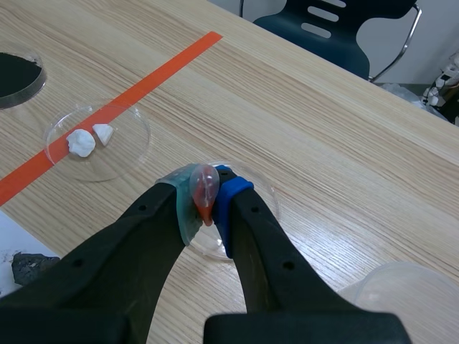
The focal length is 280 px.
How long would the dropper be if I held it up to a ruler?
2.4 cm

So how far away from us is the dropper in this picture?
10.7 cm

